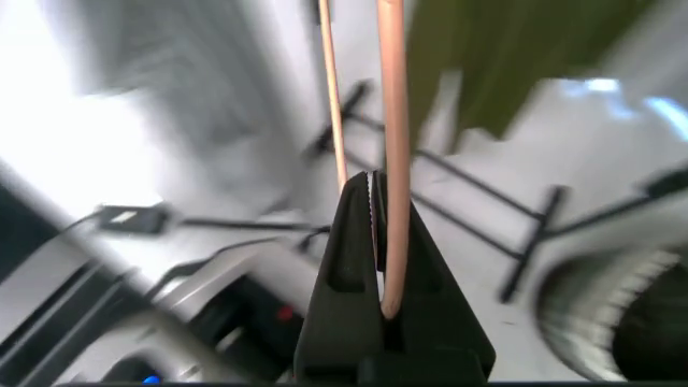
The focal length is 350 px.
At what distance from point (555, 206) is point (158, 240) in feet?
4.090

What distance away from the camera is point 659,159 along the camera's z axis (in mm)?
1083

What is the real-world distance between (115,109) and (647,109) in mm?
1850

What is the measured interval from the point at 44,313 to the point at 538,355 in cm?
108.6

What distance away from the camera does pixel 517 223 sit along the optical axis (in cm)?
105.6

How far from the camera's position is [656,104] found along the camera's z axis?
3.643ft

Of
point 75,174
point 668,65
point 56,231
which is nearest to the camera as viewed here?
point 56,231

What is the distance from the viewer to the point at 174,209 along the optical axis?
1130 mm

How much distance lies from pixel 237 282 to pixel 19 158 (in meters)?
1.028

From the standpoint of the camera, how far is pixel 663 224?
103.6 cm

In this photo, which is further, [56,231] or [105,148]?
[105,148]

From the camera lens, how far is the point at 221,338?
2.611 ft

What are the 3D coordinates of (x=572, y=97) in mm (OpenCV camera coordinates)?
(811, -330, 1183)

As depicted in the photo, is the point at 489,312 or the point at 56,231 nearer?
the point at 56,231

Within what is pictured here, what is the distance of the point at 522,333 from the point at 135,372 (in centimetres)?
97.3

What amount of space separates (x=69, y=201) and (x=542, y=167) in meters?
1.566

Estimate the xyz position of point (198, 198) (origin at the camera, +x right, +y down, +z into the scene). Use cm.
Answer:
(-46.3, 2.0, 114.1)

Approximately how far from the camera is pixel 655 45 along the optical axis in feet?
3.173

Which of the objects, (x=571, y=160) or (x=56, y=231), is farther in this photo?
(x=571, y=160)

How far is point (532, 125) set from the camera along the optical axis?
1.161m

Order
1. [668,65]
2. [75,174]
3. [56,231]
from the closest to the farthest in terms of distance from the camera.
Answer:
1. [56,231]
2. [668,65]
3. [75,174]

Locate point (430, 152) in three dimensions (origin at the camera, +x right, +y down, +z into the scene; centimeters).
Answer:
(30.4, -13.4, 115.0)

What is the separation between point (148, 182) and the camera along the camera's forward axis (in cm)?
116.6
